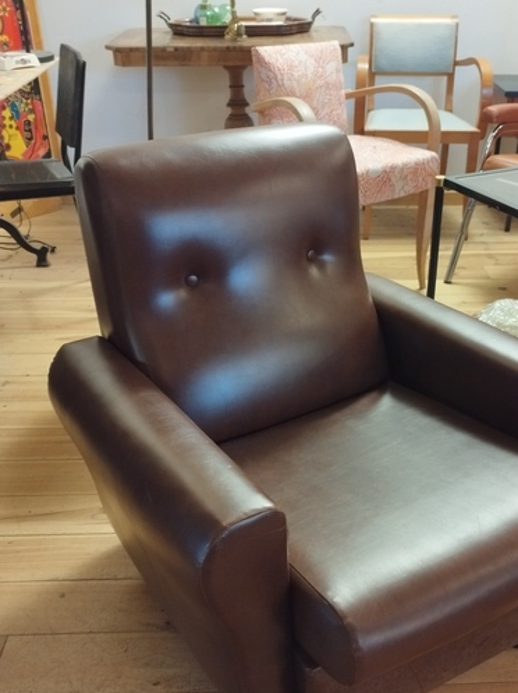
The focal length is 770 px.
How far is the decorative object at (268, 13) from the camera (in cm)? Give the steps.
Edge pixels: (252, 14), (287, 14)
Actual span ≈ 14.1 cm
Span in pixels = 287 - 252 = 35 px
Distance = focal length * actual span / span in pixels = 770 * 14.1 / 35 = 310.2 cm
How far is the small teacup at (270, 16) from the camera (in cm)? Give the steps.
Edge pixels: (252, 14), (287, 14)
Actual span ≈ 14.1 cm
Span in pixels = 287 - 252 = 35 px
Distance = focal length * actual span / span in pixels = 770 * 14.1 / 35 = 310.2 cm
